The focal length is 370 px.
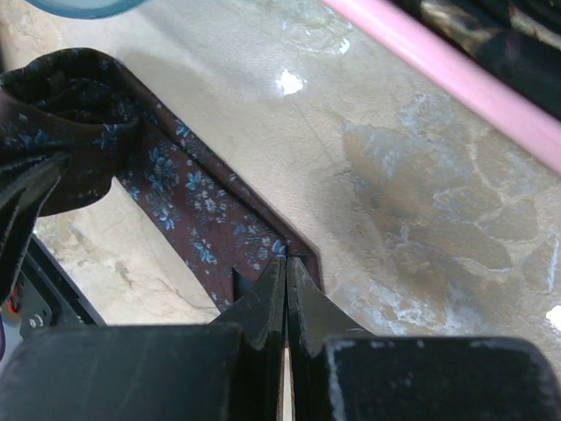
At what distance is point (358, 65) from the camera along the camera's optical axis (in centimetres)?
14.8

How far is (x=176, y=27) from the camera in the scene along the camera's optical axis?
0.194 meters

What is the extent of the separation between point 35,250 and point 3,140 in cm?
25.6

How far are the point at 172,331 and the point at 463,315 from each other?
14.9cm

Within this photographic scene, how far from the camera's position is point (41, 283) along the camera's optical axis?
1.177 ft

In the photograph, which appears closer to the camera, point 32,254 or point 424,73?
point 424,73

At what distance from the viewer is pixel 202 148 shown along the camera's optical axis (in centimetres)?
20.2

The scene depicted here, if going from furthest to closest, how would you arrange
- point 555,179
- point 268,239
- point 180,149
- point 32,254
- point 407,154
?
point 32,254
point 180,149
point 268,239
point 407,154
point 555,179

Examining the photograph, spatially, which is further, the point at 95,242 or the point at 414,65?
the point at 95,242

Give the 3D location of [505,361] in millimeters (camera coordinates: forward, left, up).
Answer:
(31, -20, -13)

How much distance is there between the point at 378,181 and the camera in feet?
0.513

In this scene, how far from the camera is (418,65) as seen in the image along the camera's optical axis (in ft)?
0.197

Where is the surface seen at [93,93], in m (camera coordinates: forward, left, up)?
(0.202, 0.101, 0.064)

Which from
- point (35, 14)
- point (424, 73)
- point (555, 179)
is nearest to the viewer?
point (424, 73)

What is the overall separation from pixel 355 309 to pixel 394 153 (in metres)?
0.078

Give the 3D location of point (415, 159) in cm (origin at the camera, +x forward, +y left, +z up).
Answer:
(14.6, -5.4, 2.0)

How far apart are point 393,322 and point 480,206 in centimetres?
6.7

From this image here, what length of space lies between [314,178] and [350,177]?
1.8 centimetres

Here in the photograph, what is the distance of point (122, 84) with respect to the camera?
0.216 metres

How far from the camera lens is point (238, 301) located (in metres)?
0.097

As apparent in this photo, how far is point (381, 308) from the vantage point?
17.1 centimetres

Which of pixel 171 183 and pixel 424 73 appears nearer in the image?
pixel 424 73

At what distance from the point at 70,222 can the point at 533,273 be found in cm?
32.1
